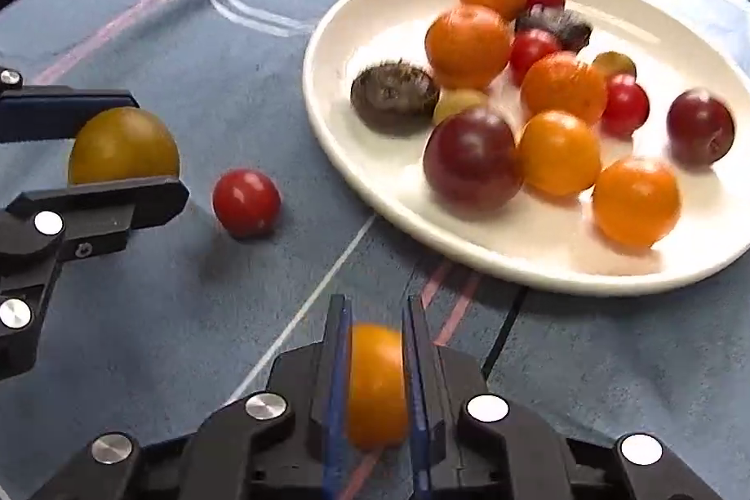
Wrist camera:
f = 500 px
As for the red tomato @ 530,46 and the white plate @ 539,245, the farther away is the red tomato.
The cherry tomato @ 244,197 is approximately 29 mm in width.
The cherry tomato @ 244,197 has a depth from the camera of 198 mm.
